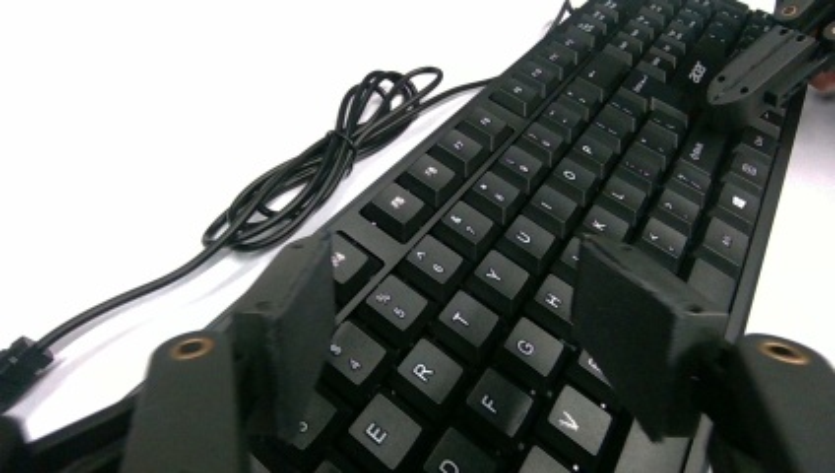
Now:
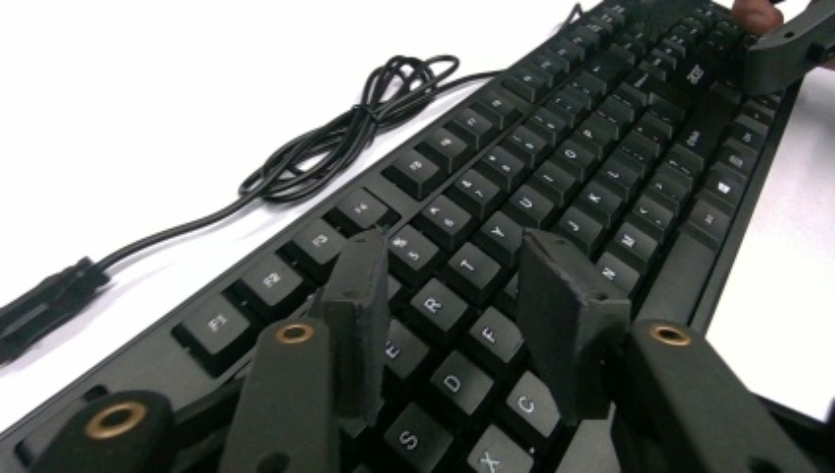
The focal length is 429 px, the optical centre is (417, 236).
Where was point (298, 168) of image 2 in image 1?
[269, 208]
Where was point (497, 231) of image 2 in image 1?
[492, 274]
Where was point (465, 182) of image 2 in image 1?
[454, 217]
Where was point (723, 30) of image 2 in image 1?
[723, 21]
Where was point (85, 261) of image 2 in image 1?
[20, 342]
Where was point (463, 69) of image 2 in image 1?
[448, 82]
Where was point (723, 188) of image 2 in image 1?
[738, 202]
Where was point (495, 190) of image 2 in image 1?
[488, 224]
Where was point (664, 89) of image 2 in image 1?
[665, 92]
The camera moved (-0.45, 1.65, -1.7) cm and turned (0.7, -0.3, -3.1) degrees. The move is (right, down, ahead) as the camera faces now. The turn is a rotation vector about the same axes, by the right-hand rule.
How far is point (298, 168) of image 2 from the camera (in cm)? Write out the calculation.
Same point in image 1: (269, 208)
Lens distortion: small
With the camera's turn undone = (269, 208) rotated by (-0.7, 0.3, 3.1) degrees = (273, 205)
Shift in y = 205 − 168 = 37 px
Pixels from centre = 205 − 236 = -31 px
Depth = (focal length × move down − pixels from centre × move ahead) / shift = (429 × 1.65 − (-31) × (-1.7)) / 37 = (707.85 − 52.7) / 37 = 655.15 / 37 = 17.7 cm
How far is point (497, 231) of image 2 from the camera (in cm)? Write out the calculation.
Same point in image 1: (492, 274)
Lens distortion: small
With the camera's turn undone = (492, 274) rotated by (-0.7, 0.3, 3.1) degrees = (492, 283)
Shift in y = 283 − 231 = 52 px
Pixels from centre = 283 − 236 = 47 px
Depth = (focal length × move down − pixels from centre × move ahead) / shift = (429 × 1.65 − 47 × (-1.7)) / 52 = (707.85 − (-79.9)) / 52 = 787.75 / 52 = 15.1 cm
